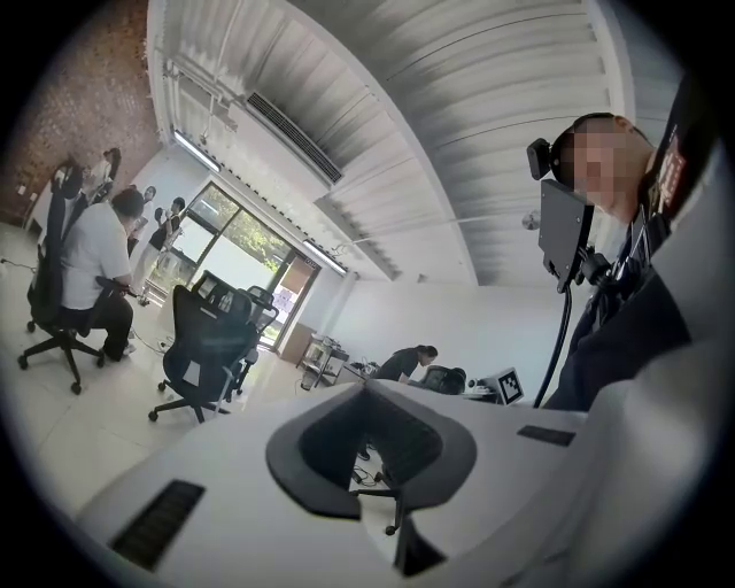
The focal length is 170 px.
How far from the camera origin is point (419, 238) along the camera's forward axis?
3.534 metres

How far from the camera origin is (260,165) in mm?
3137

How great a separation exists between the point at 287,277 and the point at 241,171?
11.825 ft

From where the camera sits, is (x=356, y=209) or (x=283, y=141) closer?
(x=283, y=141)

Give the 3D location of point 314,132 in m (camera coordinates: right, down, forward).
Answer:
(-0.871, -2.395, 2.014)

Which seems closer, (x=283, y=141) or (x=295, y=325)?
(x=283, y=141)

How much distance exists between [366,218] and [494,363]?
4.011 m

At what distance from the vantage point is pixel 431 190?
2.347m

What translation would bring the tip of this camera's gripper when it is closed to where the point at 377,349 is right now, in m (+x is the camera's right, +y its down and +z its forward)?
(0.157, 1.631, 4.564)

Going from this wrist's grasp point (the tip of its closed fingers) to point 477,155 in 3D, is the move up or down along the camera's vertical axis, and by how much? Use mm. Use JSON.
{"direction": "up", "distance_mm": 1703}

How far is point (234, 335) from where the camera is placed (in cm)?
103.0

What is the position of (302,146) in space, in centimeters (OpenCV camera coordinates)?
(-99.7, -208.4, 198.1)

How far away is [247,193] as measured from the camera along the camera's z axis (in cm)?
404.4

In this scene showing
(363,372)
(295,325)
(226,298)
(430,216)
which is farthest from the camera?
(295,325)

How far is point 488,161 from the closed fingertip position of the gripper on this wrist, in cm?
263.6

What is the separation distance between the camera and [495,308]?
331.4cm

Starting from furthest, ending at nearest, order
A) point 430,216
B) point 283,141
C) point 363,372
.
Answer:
1. point 363,372
2. point 430,216
3. point 283,141

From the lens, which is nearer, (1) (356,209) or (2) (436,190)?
(2) (436,190)

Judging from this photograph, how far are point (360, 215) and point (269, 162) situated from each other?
6.784 feet

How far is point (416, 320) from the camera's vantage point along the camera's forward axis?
4415mm

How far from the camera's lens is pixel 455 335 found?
3.617 m

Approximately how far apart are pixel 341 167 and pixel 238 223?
408.2 cm

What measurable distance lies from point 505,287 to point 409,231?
100.41 inches

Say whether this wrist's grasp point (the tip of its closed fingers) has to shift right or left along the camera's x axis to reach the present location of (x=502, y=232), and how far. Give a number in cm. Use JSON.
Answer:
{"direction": "right", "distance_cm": 215.9}

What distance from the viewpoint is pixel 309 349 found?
217.64 inches

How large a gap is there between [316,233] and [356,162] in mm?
3171

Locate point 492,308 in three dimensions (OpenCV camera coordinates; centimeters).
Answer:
(267.9, 41.5, 336.9)
